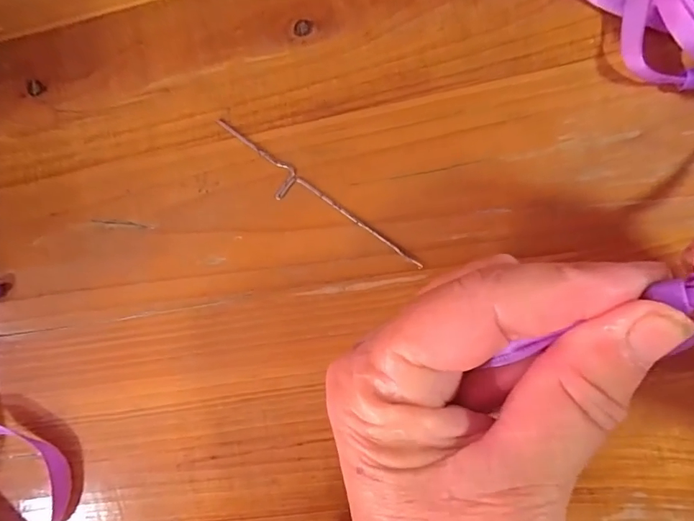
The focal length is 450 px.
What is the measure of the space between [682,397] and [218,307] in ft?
0.70

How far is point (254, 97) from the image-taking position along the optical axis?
0.755 feet

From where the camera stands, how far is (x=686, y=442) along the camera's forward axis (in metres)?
0.19

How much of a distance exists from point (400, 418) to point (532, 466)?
0.03 m

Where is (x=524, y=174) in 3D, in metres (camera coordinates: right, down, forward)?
(0.080, -0.039, 0.200)

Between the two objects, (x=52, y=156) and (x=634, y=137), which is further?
(x=52, y=156)

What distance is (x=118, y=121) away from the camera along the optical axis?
244 millimetres

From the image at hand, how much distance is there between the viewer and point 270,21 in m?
0.23

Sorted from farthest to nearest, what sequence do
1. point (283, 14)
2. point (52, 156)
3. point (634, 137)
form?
1. point (52, 156)
2. point (283, 14)
3. point (634, 137)

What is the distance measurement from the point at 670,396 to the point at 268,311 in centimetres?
18.2

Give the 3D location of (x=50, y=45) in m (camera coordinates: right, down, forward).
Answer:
(-0.160, -0.116, 0.251)

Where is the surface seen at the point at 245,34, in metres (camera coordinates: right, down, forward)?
(-0.052, -0.116, 0.235)

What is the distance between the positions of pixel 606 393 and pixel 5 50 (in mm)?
325

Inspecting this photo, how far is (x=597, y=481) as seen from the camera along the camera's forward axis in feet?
0.64

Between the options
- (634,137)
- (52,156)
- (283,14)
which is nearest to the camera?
(634,137)

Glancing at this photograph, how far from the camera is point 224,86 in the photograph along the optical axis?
0.765 feet

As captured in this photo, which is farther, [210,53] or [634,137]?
[210,53]

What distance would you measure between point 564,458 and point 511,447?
1.2 cm

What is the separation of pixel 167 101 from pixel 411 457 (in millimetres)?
213

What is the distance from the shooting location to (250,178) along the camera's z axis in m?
0.23

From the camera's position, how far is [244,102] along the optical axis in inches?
9.09

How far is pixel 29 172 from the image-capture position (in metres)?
0.25
